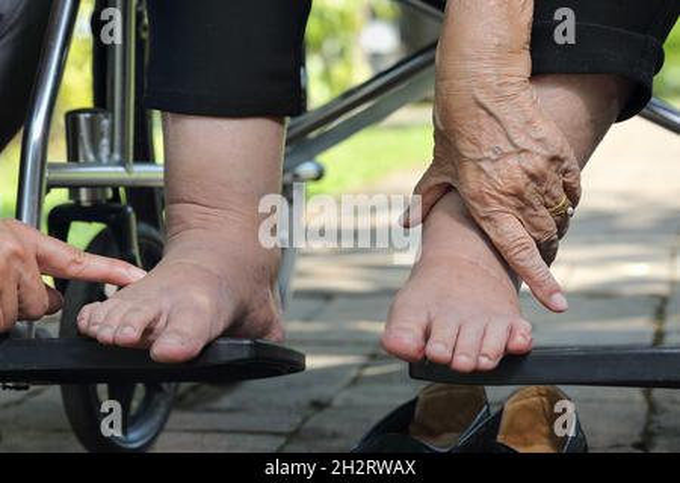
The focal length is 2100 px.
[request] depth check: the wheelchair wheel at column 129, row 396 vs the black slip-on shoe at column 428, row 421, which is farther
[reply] Farther: the wheelchair wheel
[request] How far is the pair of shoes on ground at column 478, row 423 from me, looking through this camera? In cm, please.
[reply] 164.3 centimeters.
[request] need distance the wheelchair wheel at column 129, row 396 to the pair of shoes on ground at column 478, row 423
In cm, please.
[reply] approx 46.0 centimeters
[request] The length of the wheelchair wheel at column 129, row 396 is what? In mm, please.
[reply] Somewhere around 207 millimeters.
